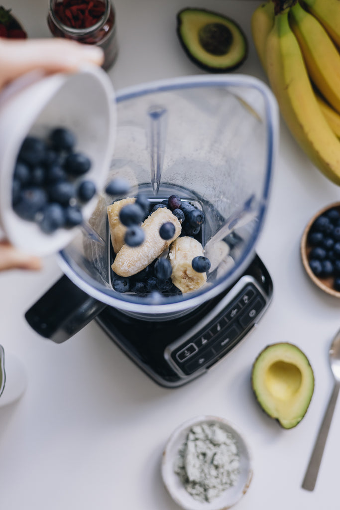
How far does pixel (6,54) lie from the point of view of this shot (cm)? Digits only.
47.5
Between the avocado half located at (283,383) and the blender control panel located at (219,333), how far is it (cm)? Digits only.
9.6
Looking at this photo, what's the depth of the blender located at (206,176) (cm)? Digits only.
64.2
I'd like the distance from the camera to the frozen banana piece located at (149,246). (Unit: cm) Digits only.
60.5
